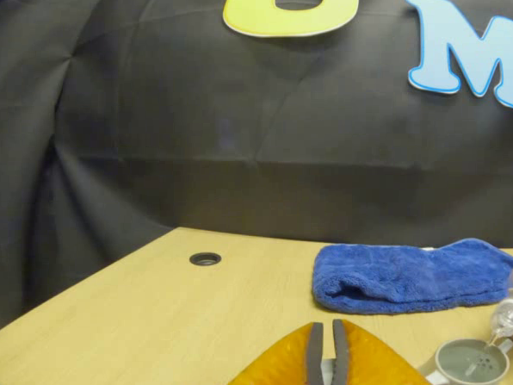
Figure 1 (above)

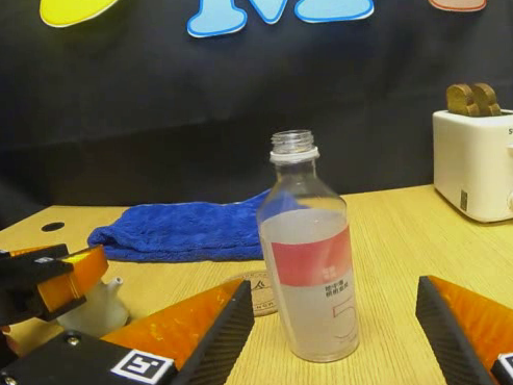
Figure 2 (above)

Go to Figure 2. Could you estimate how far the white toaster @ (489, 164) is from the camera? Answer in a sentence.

The distance between the lens and the white toaster @ (489, 164) is 33 cm.

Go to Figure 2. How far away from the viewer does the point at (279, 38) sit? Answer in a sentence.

The camera is separated from the point at (279, 38) by 53 cm.

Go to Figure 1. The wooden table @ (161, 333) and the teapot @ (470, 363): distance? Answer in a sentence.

The Euclidean distance from the wooden table @ (161, 333) to the teapot @ (470, 363) measures 32 cm.

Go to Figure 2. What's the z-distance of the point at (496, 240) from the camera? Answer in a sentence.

The point at (496, 240) has a depth from the camera of 32 cm.

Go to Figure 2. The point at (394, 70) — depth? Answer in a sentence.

The picture puts the point at (394, 70) at a depth of 52 cm.

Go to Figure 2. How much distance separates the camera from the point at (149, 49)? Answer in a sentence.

As far as I can tell, the point at (149, 49) is 58 cm from the camera.

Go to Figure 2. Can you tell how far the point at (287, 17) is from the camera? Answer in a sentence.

From where the picture was taken, the point at (287, 17) is about 52 cm away.

